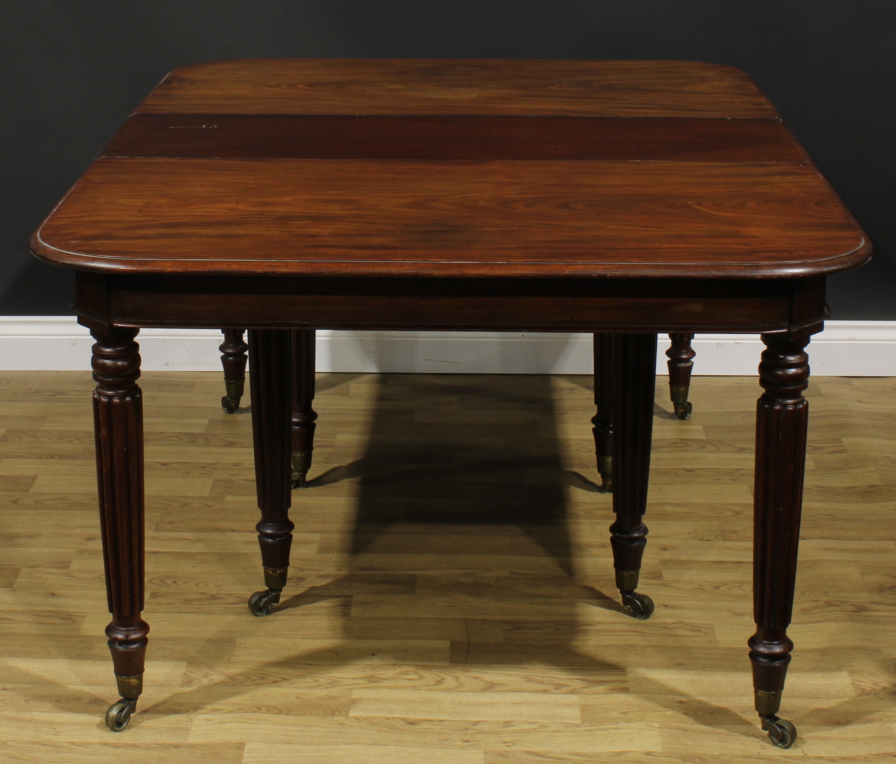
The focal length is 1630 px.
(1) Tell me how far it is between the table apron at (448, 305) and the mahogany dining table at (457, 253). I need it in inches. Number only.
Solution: 3.6
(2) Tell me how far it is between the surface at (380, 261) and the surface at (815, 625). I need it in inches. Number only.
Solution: 44.8
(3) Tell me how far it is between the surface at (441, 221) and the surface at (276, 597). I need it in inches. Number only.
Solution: 35.5
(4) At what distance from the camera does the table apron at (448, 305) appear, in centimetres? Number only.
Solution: 222.6
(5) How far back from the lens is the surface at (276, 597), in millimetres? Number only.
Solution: 2856
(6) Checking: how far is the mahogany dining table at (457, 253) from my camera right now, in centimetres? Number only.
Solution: 216.3
